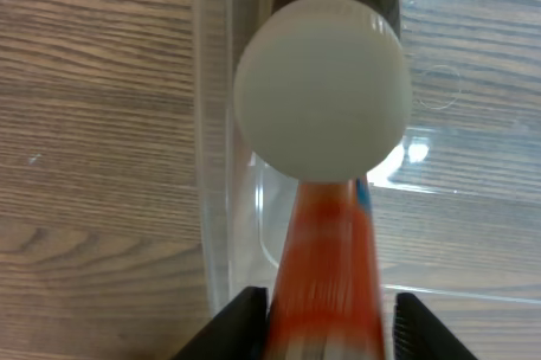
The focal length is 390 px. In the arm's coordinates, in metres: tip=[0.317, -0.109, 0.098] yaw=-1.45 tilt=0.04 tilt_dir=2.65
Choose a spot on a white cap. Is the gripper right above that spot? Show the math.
White cap: pixel (322, 79)
Where the gripper would land: (332, 137)
Gap right in the picture ≈ 0.000 m
Gap up in the picture ≈ 0.059 m
Picture right, in the arm's axes = (cos(yaw), sin(yaw)) = (cos(-1.45), sin(-1.45)) = (0.121, -0.993)
Picture up, in the arm's axes = (-sin(yaw), cos(yaw)) = (0.993, 0.121)
Move = gap right × picture right + gap up × picture up = 0.000 × (0.121, -0.993) + 0.059 × (0.993, 0.121) = (0.059, 0.007) m
Target = tip + move = (0.317, -0.109) + (0.059, 0.007) = (0.376, -0.102) m
Distance to move = √(0.059² + 0.007²) = 0.059 m
Lined up (within 0.02 m)? 0.059 ≥ 0.02, so no
